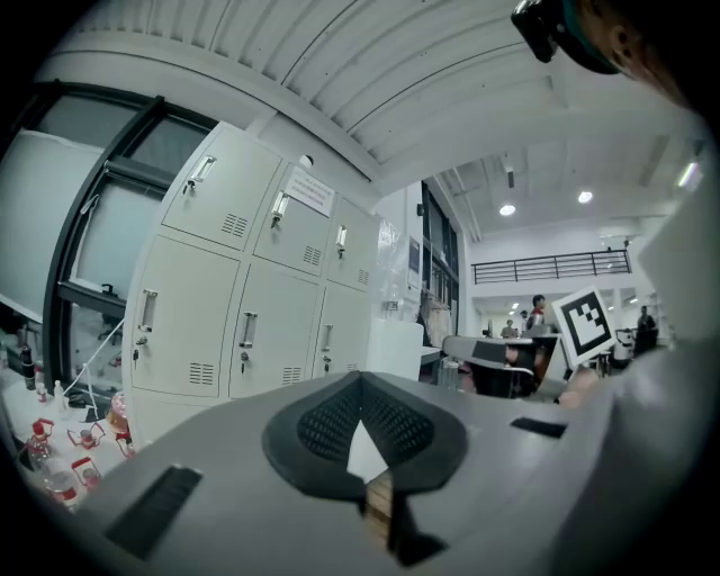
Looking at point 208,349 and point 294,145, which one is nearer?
point 208,349

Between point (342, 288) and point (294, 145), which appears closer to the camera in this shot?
point (342, 288)

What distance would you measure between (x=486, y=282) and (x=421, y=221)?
438.5 centimetres

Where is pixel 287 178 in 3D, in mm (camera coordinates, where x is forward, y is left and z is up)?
(566, 275, 431)

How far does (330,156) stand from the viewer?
4.289 ft

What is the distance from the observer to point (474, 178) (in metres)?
3.779

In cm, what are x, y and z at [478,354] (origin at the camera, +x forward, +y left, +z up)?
(15.3, -12.8, -7.0)

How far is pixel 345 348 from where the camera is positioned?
0.727 m

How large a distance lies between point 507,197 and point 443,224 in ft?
7.614

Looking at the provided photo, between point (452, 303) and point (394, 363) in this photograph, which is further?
point (452, 303)

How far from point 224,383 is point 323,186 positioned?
32.77 inches

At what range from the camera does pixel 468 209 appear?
4.632m

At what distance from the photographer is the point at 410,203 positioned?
229.6cm

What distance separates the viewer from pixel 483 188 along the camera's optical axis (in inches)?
155.86

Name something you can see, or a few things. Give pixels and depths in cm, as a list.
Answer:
- lockers [242,327]: 44.7 cm

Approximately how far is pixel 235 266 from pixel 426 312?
235.5cm

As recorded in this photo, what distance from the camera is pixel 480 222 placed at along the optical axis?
521.7 centimetres

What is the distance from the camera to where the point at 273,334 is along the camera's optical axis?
51.7 cm
